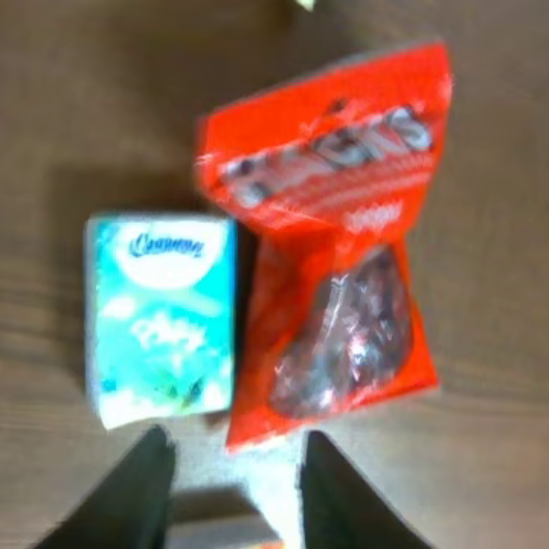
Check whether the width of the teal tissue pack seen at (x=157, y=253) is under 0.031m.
nope
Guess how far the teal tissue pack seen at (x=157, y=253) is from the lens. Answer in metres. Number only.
0.177
